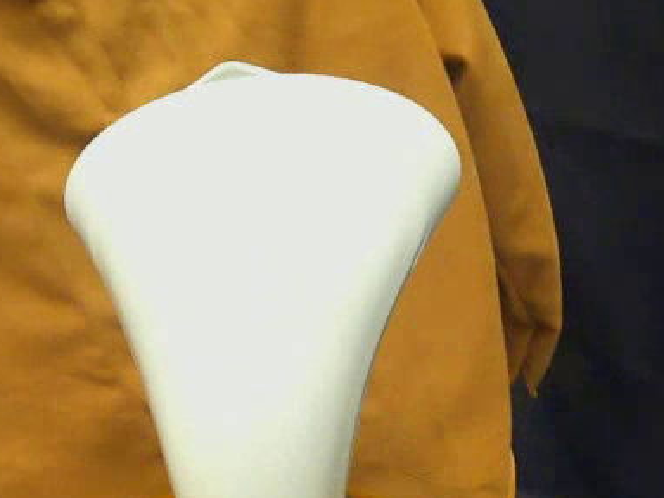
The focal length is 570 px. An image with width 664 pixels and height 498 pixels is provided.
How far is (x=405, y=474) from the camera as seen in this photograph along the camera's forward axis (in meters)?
0.341

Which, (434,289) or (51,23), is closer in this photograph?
(51,23)

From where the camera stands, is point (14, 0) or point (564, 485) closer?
point (14, 0)

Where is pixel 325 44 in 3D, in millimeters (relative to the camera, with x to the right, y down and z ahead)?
(-1, -116, 263)

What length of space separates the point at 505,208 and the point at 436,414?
15.0cm

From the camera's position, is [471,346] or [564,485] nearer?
[471,346]

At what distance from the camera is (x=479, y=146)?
31.0 centimetres

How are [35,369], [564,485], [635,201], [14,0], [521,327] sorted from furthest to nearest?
[564,485], [635,201], [521,327], [35,369], [14,0]

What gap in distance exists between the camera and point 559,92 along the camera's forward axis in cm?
66.7

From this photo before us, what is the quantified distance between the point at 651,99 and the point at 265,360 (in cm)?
63.2

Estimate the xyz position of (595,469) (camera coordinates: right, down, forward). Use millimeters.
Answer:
(469, 430, 838)

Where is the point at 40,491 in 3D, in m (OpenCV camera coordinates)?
(-0.170, 0.169, 0.277)

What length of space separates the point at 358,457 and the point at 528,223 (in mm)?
197

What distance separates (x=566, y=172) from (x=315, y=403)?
69.0 centimetres

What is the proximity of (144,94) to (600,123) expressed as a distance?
587mm

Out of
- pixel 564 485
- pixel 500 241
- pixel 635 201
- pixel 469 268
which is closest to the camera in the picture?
pixel 469 268

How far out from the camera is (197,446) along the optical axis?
116mm

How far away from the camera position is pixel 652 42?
1.728ft

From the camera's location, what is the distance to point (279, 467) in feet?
0.377

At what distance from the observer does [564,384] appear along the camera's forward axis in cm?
84.9

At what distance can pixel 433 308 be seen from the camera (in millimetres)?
313

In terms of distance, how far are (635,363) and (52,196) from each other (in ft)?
2.544

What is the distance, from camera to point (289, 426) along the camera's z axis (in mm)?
118
